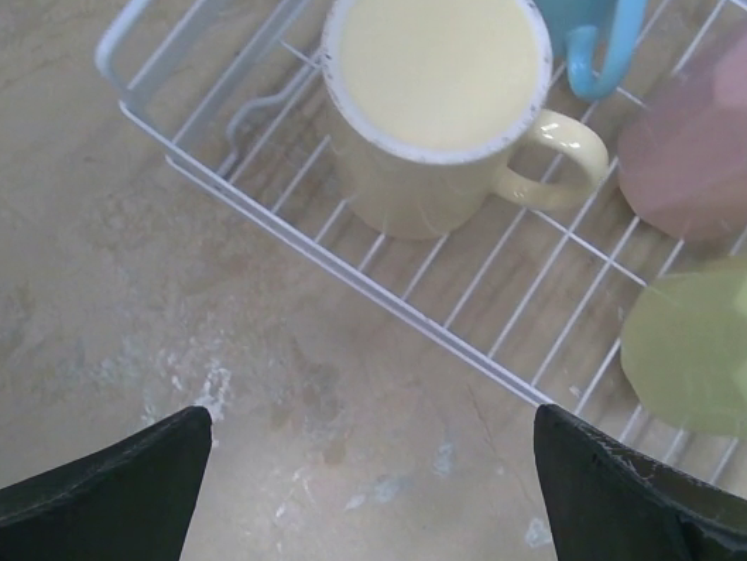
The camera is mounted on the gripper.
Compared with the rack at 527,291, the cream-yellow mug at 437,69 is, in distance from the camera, closer.
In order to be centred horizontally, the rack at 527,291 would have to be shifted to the left.
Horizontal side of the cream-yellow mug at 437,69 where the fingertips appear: left
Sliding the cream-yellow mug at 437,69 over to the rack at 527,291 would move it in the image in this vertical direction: down.
